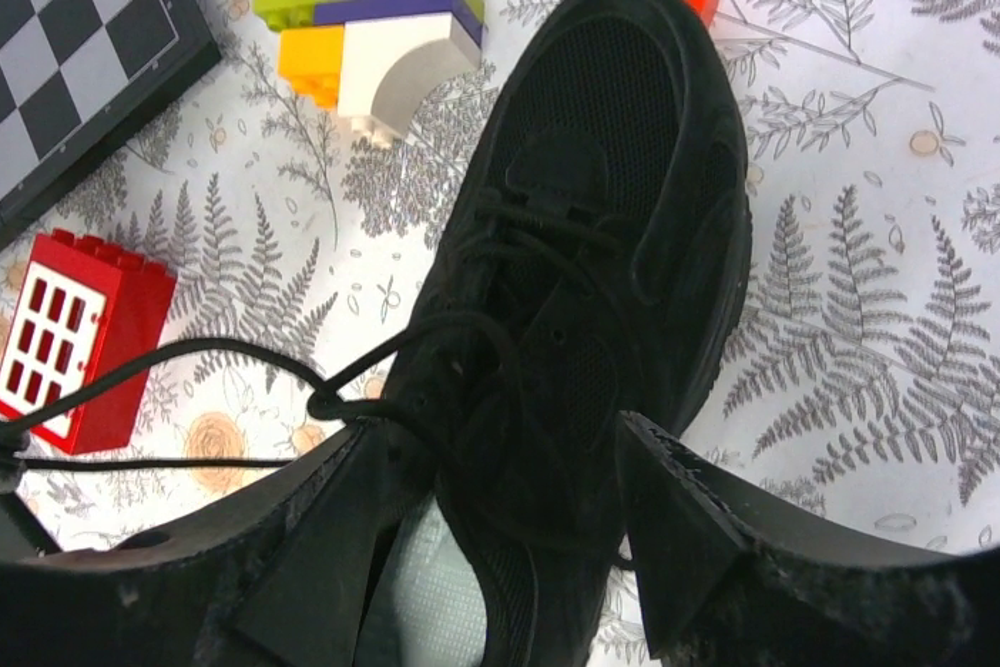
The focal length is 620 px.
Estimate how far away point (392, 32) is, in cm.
24.3
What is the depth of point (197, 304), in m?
0.314
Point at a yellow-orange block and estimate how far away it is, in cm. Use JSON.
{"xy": [309, 43], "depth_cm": 25.6}
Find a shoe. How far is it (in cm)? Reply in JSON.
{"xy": [583, 295], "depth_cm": 17.0}
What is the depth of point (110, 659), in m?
0.052
